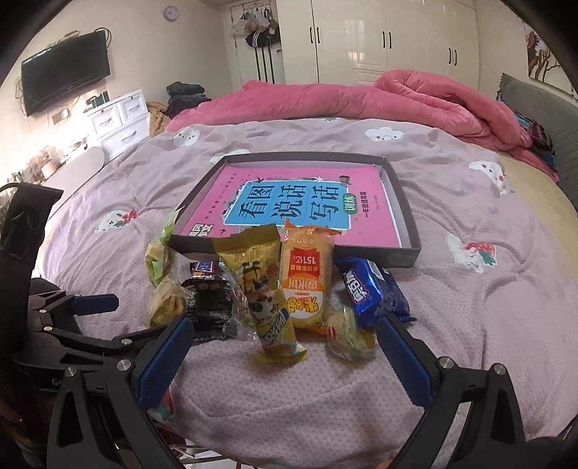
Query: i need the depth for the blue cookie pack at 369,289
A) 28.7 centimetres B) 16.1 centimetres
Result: B)
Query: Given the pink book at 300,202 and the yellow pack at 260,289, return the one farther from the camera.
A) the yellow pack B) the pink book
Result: B)
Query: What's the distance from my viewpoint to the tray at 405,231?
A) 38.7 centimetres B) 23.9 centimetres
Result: B)
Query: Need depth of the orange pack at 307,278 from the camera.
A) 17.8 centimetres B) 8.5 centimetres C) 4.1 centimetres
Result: A)
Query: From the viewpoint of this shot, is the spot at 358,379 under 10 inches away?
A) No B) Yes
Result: B)
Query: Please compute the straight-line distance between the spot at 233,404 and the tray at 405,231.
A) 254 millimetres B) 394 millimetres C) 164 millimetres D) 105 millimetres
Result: A)
